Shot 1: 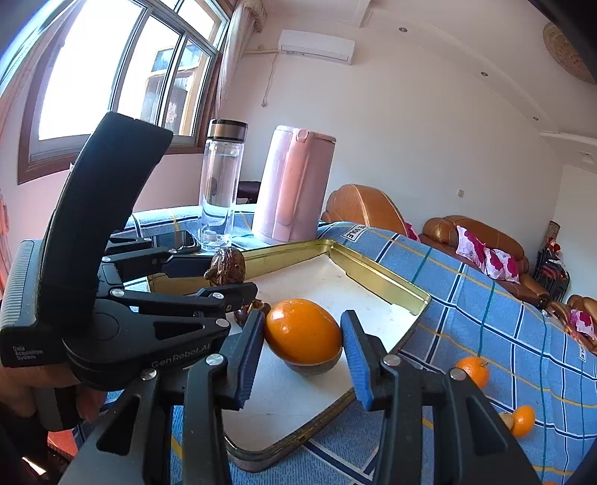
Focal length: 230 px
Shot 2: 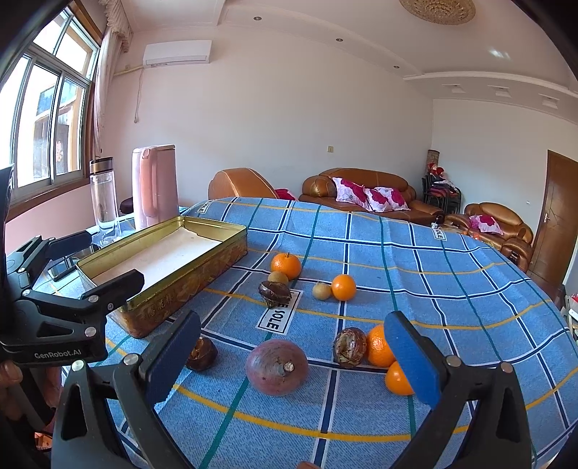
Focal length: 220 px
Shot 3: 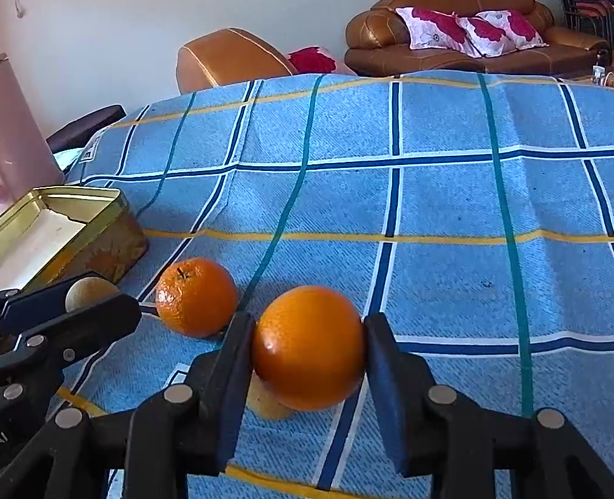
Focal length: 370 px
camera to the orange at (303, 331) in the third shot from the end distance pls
Roughly 103 millimetres from the viewpoint.
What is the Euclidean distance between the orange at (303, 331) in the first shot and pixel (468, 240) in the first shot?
Around 2498 millimetres.
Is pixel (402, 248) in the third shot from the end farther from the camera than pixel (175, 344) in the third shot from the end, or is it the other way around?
I'd go with pixel (402, 248) in the third shot from the end.
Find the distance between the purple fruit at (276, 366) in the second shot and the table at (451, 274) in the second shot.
approx 390 millimetres
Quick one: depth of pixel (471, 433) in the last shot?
Close to 63 millimetres.
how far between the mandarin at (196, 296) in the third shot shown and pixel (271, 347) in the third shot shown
roughly 95 millimetres
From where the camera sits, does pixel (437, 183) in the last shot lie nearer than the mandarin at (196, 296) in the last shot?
No.
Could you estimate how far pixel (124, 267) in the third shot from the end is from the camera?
120 millimetres from the camera.
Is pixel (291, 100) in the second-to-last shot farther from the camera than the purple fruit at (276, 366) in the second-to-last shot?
Yes.
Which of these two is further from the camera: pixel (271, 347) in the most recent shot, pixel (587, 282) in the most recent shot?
Pixel (587, 282) in the most recent shot, I'd say.
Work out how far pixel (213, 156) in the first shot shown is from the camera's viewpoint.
About 309 millimetres.
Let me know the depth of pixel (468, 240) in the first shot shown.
I'd say 1898 millimetres.
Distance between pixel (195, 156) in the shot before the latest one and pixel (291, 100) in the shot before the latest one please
Best guess: 1365 millimetres.
